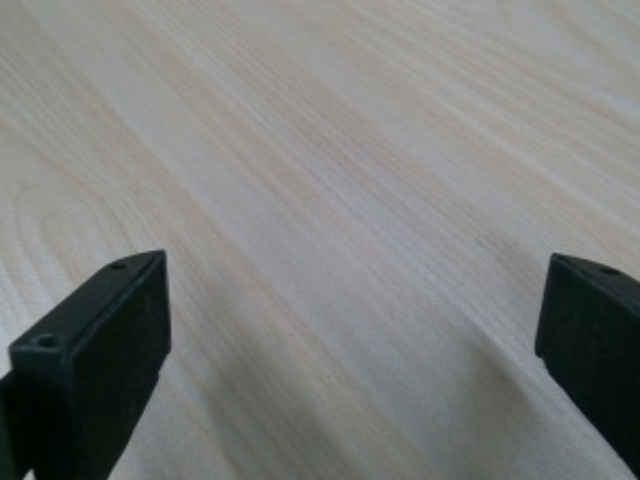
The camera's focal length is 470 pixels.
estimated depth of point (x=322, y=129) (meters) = 0.147
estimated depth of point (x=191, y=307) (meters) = 0.121
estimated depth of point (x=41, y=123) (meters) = 0.150
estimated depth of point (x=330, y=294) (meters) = 0.123
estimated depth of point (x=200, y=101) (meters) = 0.153
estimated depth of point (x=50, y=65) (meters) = 0.162
